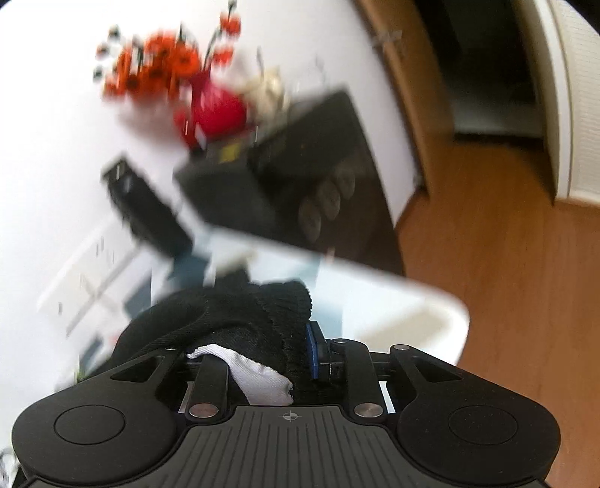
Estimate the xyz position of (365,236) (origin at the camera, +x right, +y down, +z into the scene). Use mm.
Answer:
(183, -55, 642)

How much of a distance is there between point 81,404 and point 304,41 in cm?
102.9

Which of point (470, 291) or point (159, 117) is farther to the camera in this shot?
point (470, 291)

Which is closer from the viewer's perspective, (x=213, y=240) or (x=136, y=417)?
(x=136, y=417)

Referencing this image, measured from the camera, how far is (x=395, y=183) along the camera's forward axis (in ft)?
3.948

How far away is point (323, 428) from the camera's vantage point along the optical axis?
5.1cm

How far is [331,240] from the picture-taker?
1.800ft

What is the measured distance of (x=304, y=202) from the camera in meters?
0.470

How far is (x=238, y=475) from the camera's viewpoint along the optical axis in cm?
3.7

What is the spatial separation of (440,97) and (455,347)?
5.448 ft

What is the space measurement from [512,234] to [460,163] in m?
0.705

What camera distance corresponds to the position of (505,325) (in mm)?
774

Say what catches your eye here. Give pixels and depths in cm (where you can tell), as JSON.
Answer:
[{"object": "garment", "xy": [240, 315]}, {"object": "white desk", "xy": [404, 312], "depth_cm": 26.7}]

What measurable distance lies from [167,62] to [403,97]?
1005 millimetres

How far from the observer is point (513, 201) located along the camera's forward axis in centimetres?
110.1

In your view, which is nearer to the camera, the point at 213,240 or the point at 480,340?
the point at 213,240

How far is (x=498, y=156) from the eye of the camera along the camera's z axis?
1.372 m

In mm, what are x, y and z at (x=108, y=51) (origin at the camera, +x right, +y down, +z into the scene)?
(-415, -485, 414)
